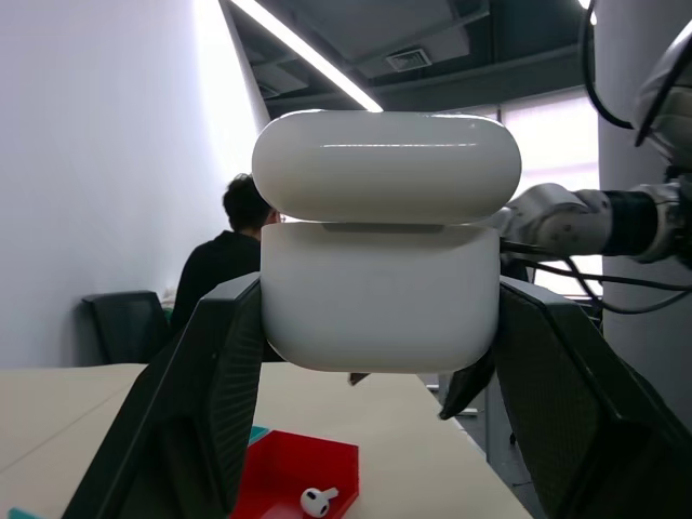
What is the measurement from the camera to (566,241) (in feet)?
1.062

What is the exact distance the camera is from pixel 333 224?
8.6cm

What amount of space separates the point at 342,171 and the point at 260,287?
0.033 m

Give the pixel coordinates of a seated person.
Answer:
(229, 261)

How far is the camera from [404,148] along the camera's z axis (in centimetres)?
7.5

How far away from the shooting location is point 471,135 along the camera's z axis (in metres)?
0.075

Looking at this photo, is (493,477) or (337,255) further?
(493,477)

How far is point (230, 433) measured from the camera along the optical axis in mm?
70

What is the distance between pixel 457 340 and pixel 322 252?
3.2cm

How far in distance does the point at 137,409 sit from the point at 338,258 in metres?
0.044

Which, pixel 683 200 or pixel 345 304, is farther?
pixel 683 200

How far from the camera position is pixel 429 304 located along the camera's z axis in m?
0.085

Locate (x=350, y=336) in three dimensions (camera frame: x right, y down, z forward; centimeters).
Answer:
(0.1, 1.5, 8.5)

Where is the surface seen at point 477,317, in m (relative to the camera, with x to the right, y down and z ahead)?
(0.026, 0.011, 0.085)

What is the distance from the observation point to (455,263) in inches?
3.37

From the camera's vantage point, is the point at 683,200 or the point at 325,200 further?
the point at 683,200

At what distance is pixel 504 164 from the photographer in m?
0.075
